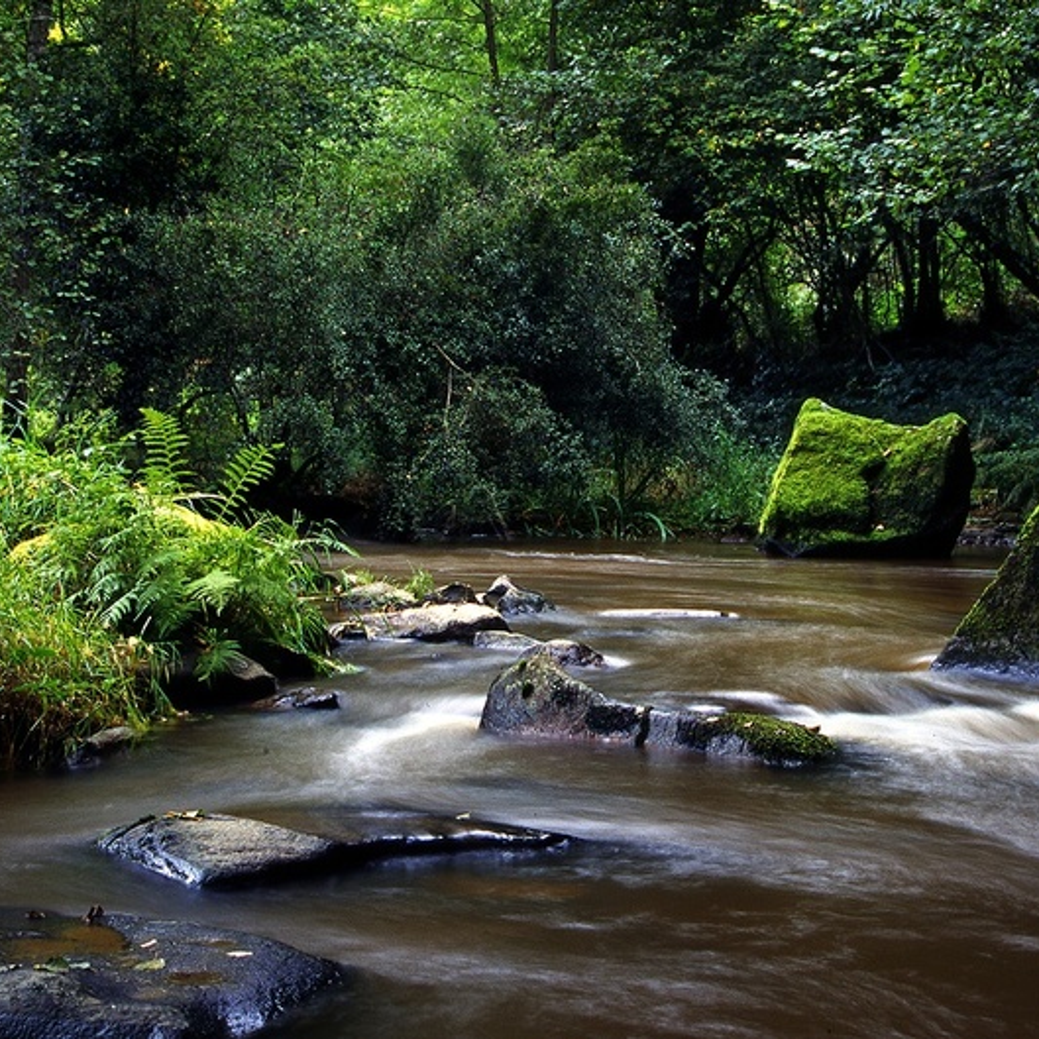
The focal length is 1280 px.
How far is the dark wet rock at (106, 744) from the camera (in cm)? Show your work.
Opposite edges: (65, 763), (135, 729)
Actual size ≈ 31.8 cm
Size in pixels = √((135 - 65)² + (763 - 729)²) = 78 px
Distance from the camera = focal length · actual size / size in pixels = 1280 · 31.8 / 78 = 521.8 cm
